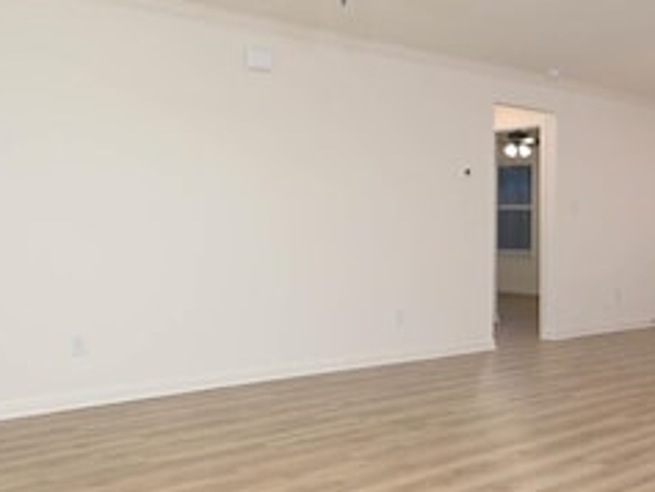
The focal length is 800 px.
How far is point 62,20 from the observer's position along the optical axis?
4815mm

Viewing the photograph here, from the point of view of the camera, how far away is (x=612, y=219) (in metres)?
8.42

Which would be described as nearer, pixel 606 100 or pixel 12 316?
pixel 12 316

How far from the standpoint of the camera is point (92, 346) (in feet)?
16.5

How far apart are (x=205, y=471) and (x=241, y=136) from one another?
8.42ft

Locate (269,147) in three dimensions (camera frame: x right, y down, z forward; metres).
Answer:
(-0.41, -0.71, 5.74)

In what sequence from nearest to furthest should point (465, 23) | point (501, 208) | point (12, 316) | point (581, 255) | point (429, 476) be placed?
point (429, 476)
point (12, 316)
point (465, 23)
point (581, 255)
point (501, 208)

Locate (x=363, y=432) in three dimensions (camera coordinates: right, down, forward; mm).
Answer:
(200, 1010, 4425)

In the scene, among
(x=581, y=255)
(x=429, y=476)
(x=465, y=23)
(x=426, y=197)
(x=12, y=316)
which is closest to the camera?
(x=429, y=476)

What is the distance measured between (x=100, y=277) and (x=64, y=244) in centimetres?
31

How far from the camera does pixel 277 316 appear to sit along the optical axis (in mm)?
5862

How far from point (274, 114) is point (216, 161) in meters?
0.59

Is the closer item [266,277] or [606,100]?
[266,277]

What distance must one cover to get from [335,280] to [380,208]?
2.32 feet

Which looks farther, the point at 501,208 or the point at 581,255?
the point at 501,208

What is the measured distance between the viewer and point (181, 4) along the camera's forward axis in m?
5.22

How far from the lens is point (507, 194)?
1193 cm

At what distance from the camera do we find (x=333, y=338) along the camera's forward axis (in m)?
6.17

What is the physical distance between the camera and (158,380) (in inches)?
209

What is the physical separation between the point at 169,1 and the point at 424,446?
10.4 feet

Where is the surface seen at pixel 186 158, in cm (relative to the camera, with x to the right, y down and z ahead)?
(-93, -58, 535)

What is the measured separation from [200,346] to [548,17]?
3265 millimetres

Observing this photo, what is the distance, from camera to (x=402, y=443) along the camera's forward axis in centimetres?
421
